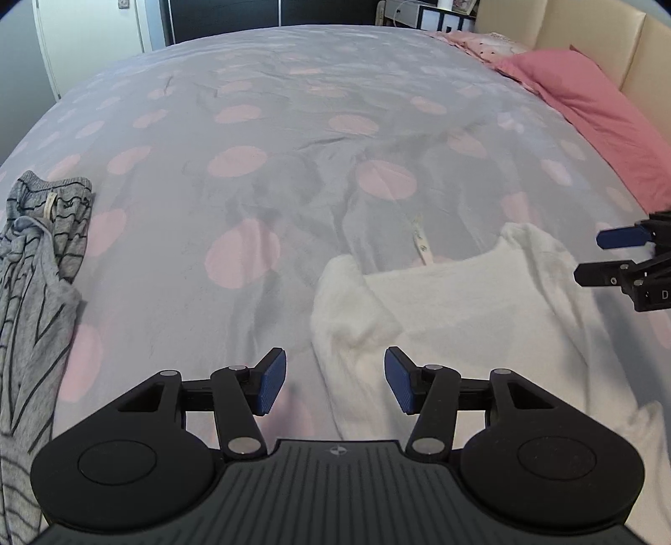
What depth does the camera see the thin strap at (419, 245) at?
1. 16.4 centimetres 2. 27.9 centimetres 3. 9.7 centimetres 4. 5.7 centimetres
2
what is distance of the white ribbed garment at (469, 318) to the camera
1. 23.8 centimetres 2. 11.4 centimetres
1
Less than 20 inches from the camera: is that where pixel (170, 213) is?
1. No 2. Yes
2
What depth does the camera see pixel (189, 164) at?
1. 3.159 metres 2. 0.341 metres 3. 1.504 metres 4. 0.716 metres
2
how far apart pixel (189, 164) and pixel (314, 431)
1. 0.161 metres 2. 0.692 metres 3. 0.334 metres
3
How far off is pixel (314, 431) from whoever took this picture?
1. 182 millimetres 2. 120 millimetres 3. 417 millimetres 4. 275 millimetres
1
